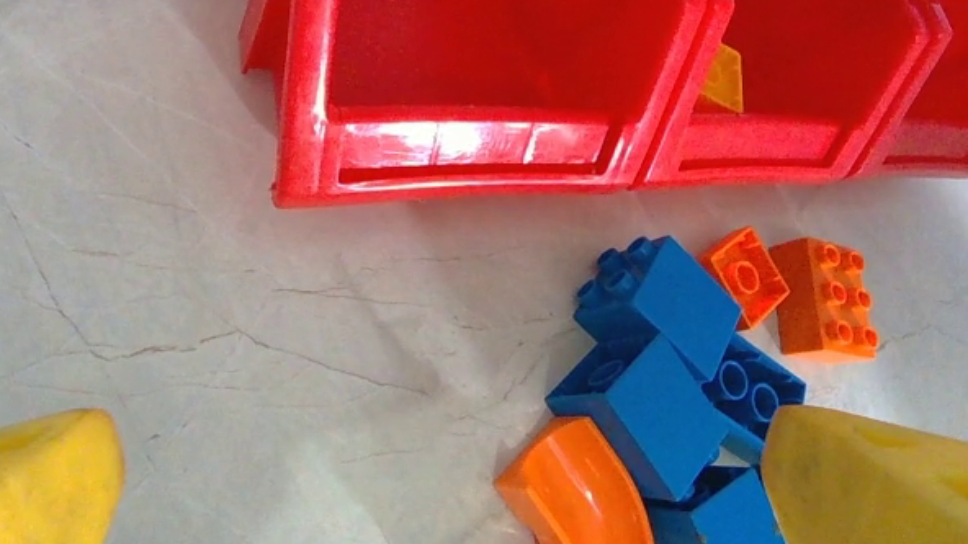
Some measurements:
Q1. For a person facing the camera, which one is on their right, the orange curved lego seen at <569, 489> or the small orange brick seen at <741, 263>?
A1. The orange curved lego

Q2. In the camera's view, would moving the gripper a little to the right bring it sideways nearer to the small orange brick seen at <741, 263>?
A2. Yes

